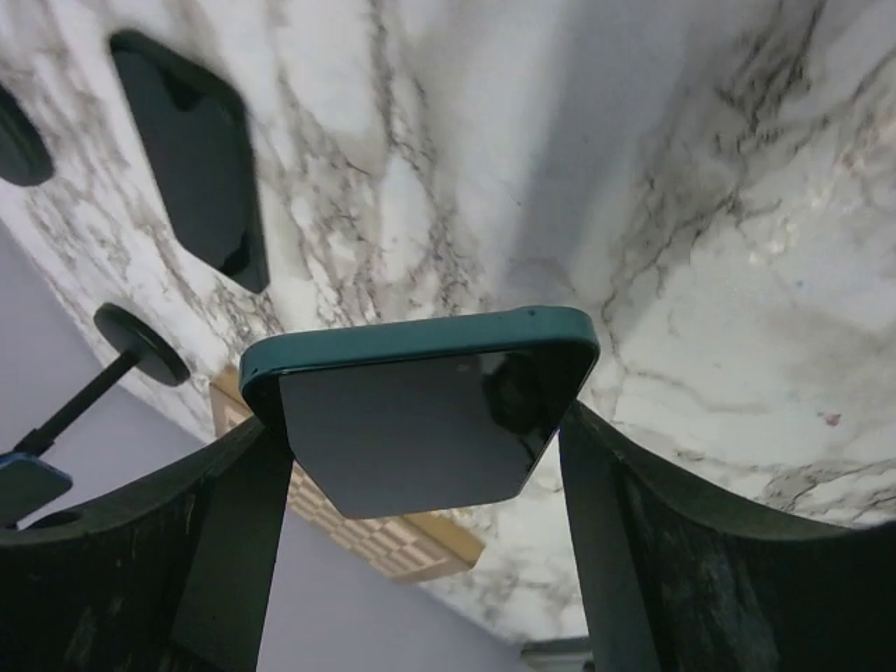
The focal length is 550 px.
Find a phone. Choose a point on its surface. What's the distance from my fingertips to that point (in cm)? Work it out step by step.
Where the fingertips would meet: pixel (429, 411), depth ≈ 14.9 cm
Phone: pixel (427, 413), depth ≈ 12.2 cm
Forward = object depth − fingertip depth = 12.2 − 14.9 = -2.7 cm
Right of the fingertips ≈ 0.1 cm
Down from the fingertips ≈ -0.3 cm
Distance = √(forward² + right² + down²) = √((-2.7)² + 0.1² + (-0.3)²) = 2.7 cm
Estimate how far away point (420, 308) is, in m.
0.28
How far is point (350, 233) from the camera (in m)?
0.27
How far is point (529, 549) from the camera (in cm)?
45.5
